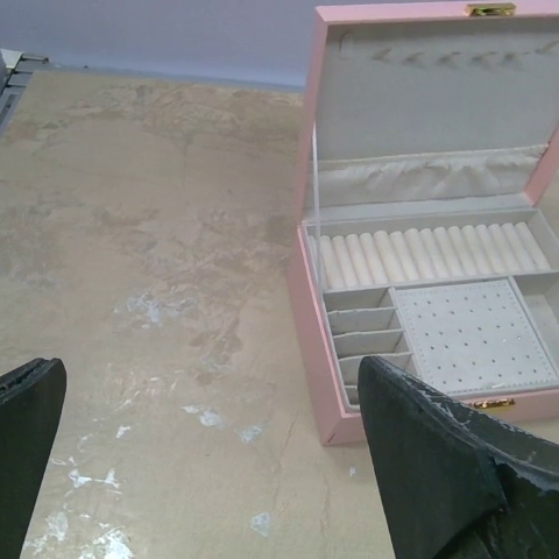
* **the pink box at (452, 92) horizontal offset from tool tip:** Right 17.2 centimetres
